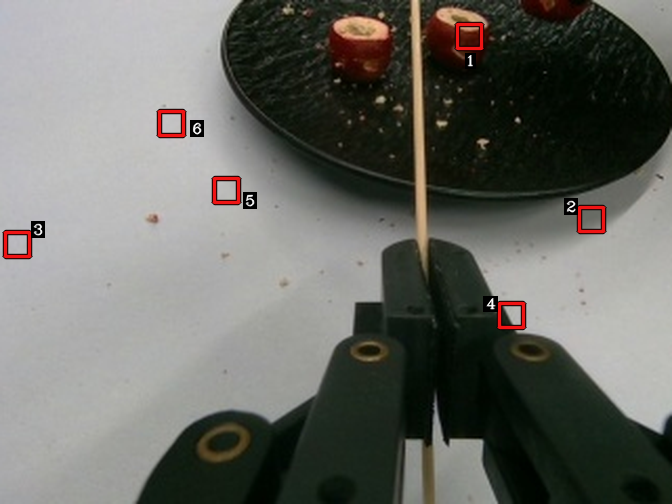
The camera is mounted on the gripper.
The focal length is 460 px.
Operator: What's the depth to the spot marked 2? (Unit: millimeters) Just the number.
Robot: 174
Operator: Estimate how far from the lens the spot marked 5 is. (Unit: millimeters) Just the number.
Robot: 181
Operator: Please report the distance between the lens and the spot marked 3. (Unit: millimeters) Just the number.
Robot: 164
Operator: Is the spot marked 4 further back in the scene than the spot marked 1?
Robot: no
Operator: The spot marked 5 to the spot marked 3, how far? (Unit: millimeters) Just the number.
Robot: 71
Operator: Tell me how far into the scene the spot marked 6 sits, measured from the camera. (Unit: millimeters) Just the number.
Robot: 206
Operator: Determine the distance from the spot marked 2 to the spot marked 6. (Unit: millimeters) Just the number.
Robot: 182
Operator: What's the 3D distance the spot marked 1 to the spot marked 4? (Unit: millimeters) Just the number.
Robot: 136
